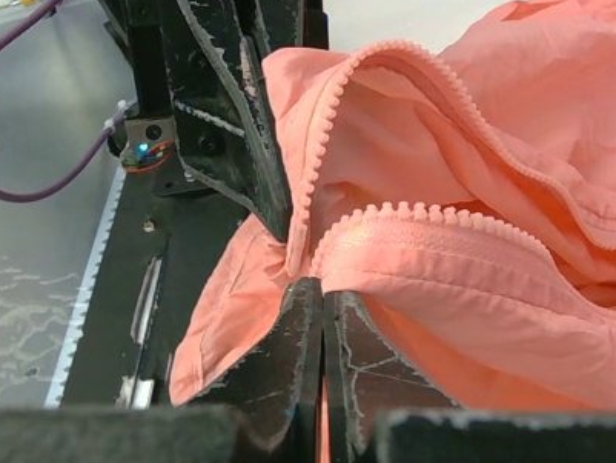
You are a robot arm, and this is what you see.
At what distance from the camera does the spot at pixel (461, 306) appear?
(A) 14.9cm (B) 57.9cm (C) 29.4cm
A
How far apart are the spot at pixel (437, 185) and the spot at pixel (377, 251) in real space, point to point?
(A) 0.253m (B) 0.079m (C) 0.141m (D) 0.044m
B
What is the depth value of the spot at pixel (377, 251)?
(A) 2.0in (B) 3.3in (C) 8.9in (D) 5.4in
D
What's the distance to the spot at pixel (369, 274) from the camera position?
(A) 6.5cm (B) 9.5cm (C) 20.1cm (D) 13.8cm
D
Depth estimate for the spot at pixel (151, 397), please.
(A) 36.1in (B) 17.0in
B
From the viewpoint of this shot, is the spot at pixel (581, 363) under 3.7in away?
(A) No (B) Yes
A
